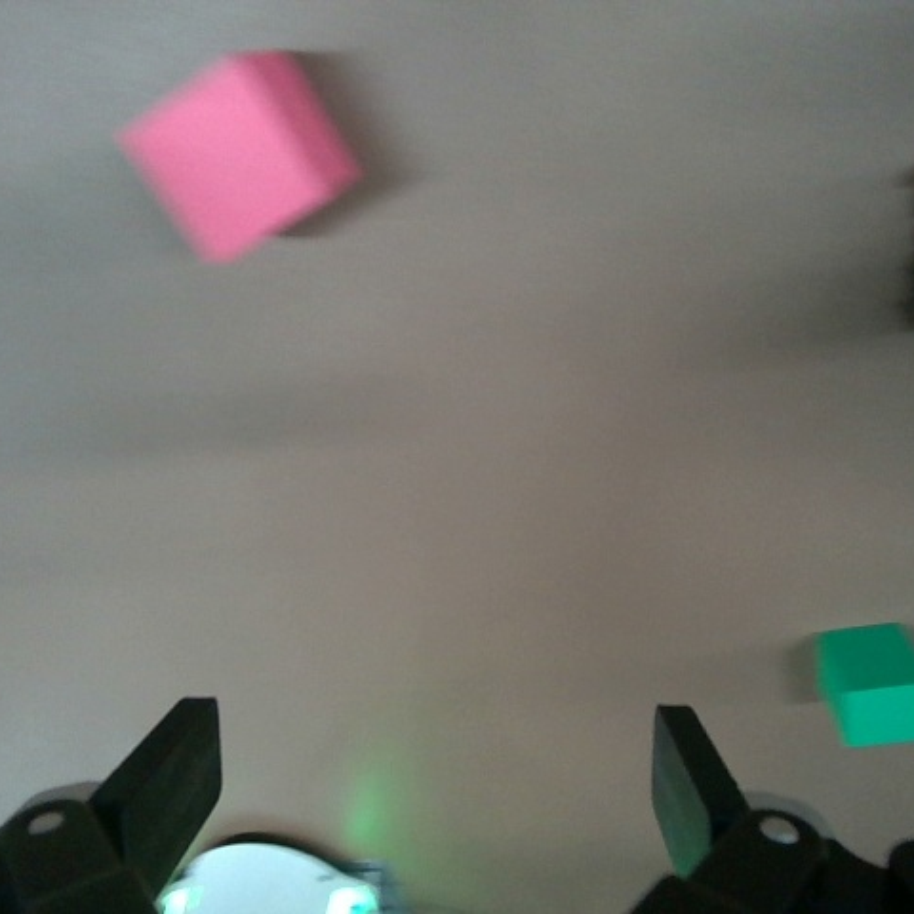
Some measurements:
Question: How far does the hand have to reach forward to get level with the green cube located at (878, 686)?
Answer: about 254 mm

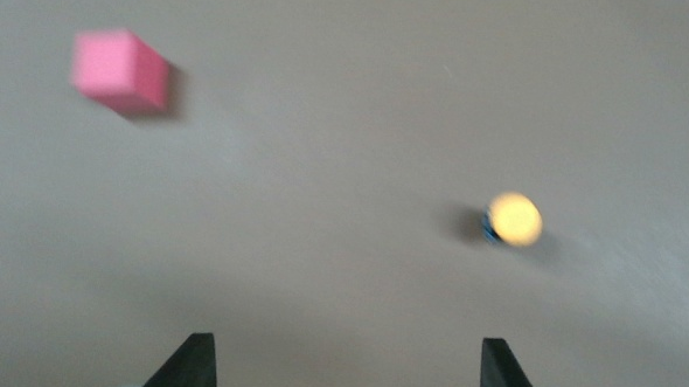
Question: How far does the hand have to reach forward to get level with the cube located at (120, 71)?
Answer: about 299 mm

